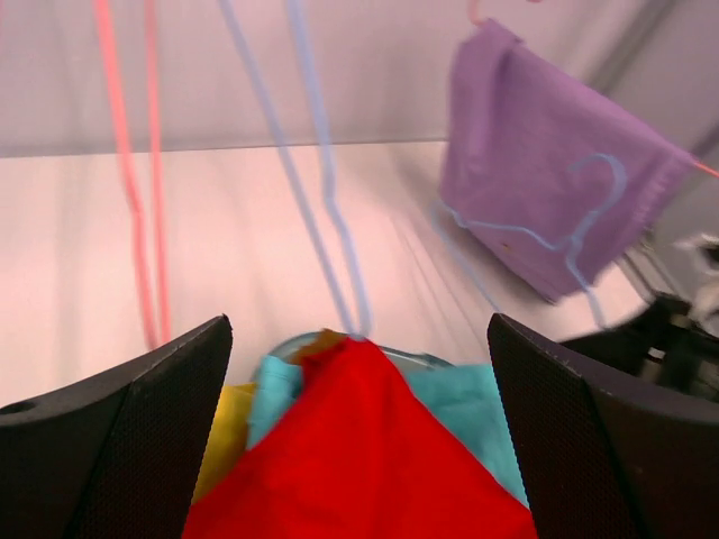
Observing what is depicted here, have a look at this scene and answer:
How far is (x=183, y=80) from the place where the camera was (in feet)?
1.949

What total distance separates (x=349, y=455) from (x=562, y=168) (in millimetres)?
369

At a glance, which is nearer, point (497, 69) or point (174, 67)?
point (497, 69)

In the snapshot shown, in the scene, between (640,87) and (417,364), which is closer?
(417,364)

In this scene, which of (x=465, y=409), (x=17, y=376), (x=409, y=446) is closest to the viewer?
(x=409, y=446)

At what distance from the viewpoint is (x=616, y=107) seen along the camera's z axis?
0.432 m

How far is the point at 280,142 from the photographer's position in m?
0.716

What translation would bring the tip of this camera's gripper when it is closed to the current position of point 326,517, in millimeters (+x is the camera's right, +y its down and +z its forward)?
(-22, 139, 131)

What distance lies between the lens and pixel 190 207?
0.609 metres

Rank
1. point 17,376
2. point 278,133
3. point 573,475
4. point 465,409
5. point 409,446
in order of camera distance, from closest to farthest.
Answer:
point 573,475 → point 409,446 → point 465,409 → point 17,376 → point 278,133

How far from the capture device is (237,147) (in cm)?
69.8

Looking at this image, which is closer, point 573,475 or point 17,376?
point 573,475

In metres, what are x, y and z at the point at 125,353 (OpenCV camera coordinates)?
(-0.264, 0.089, 0.483)

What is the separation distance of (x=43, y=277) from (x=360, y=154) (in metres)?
0.483

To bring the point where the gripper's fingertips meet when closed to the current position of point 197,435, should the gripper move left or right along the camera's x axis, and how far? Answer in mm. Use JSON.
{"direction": "left", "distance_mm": 43}

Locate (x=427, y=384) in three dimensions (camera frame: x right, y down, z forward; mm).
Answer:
(62, 107, 422)

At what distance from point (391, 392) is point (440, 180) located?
0.365 metres

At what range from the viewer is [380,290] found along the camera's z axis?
23.60 inches

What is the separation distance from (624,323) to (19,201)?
0.706m

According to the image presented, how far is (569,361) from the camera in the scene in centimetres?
10.1

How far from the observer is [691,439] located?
5.8 centimetres

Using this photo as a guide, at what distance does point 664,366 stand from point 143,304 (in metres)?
0.526

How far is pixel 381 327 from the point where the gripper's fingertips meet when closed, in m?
0.423

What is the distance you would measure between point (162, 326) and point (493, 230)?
17.12 inches

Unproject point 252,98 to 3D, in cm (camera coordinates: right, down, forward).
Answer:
(-16.5, -26.0, 64.9)

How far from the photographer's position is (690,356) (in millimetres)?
335

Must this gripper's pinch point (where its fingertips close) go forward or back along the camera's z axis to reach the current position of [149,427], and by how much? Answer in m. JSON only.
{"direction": "back", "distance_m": 0.057}
